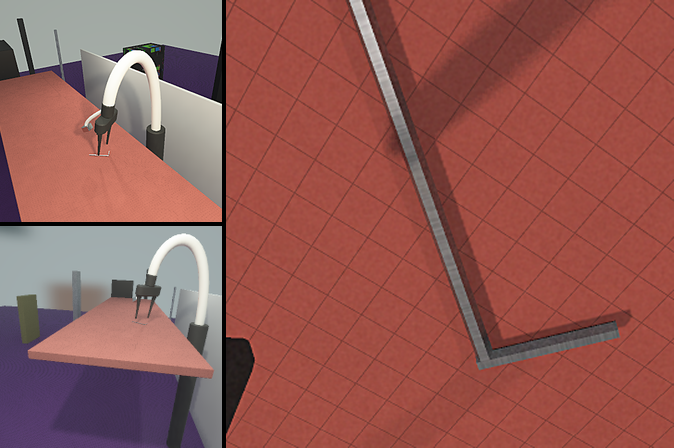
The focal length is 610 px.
[request] Give me the depth of the hex key located at column 438, row 215.
[reply] ~11.6cm
[request] Say the depth of the spot at pixel column 421, row 181.
[reply] ~11.3cm
[request] I want to know how far the spot at pixel column 415, row 187 is from the camera.
[reply] ~11.5cm
[request] Say whether the spot at pixel column 548, row 182 is located less than 8.2cm from the camera that shot this. Write 1 for yes and 0 for no.
[reply] 0
[request] How far away does the spot at pixel column 318, row 223 sit from the point where this was shot?
[reply] ~12.2cm
